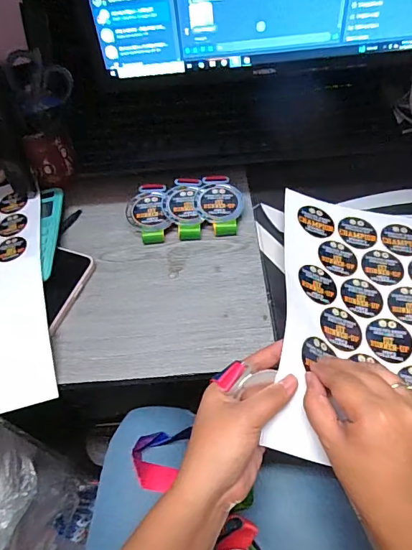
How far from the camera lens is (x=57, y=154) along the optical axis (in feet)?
1.696

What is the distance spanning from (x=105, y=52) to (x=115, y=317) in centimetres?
33.6

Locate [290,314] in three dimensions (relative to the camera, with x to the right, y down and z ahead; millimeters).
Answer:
(77, 36, 371)

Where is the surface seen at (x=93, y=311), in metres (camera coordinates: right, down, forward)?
(-0.122, 0.040, 0.443)

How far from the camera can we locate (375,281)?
0.438 metres

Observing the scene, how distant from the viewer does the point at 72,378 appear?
0.393 m

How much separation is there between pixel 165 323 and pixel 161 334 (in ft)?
0.045

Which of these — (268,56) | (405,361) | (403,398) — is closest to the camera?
(403,398)

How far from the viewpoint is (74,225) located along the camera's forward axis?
51.9 centimetres

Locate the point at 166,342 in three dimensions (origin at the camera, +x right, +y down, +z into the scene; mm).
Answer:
(-41, 70, 422)

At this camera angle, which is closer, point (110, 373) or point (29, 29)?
point (110, 373)

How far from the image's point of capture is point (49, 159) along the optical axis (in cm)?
51.3

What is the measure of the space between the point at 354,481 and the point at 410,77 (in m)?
0.533

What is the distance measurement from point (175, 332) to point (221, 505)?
17.2 cm

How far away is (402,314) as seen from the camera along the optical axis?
16.40 inches

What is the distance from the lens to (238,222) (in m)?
0.502

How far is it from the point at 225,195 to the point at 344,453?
320 millimetres

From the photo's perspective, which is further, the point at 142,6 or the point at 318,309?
the point at 142,6

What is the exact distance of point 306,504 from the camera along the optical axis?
0.405 m

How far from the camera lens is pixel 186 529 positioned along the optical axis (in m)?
0.289

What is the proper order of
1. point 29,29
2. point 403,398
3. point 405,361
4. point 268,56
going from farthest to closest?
point 268,56 > point 29,29 > point 405,361 > point 403,398

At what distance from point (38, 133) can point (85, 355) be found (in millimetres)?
276
